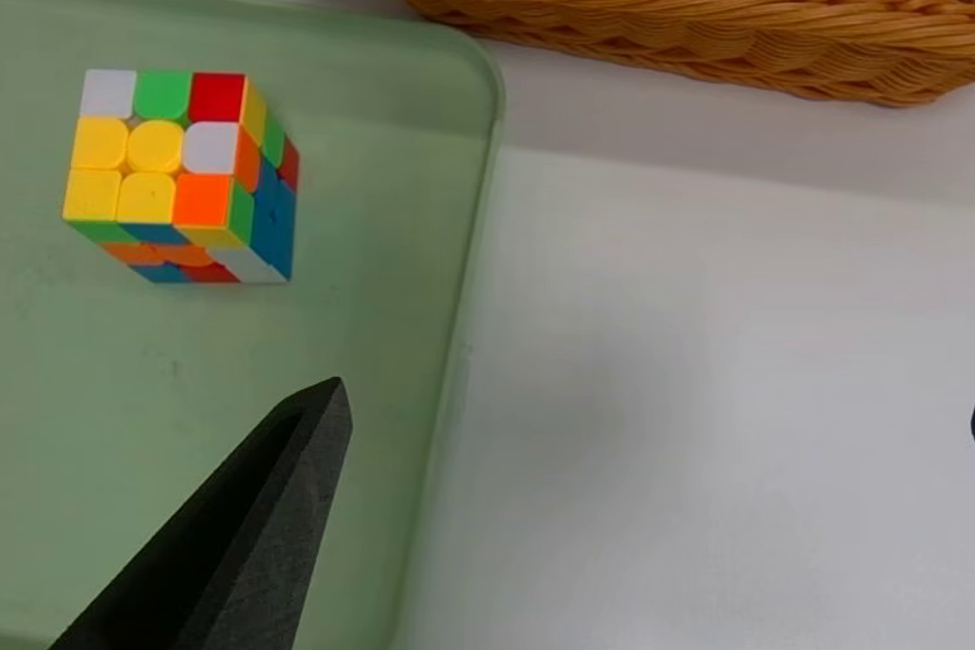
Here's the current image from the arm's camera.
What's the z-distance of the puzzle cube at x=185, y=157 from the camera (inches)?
11in
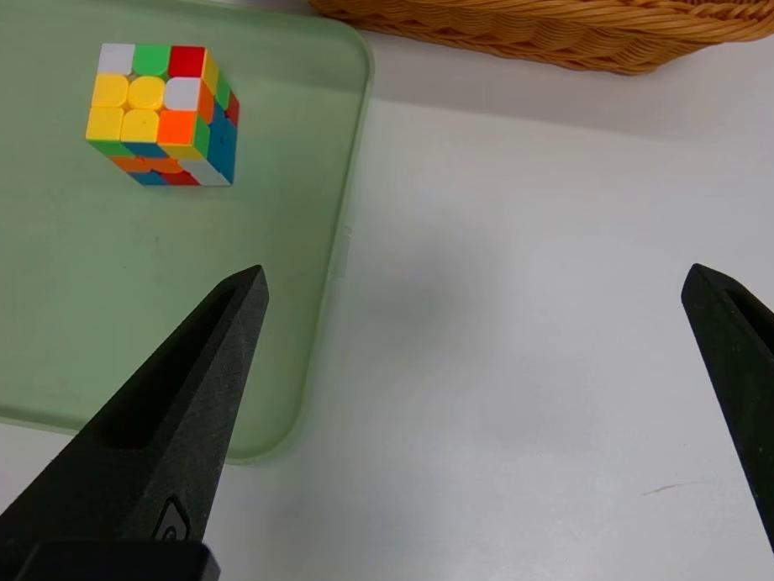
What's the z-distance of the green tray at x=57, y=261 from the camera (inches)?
12in
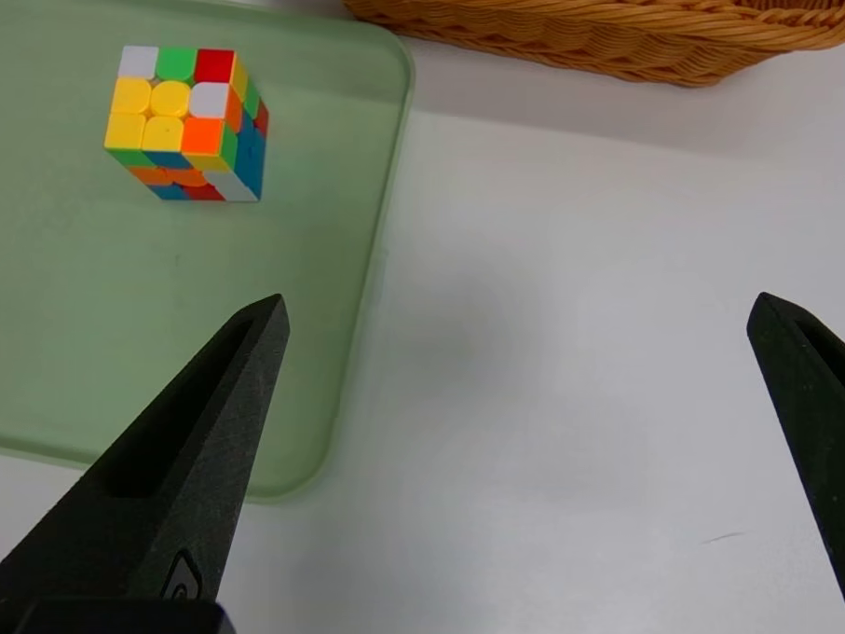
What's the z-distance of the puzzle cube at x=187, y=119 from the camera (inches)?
11in
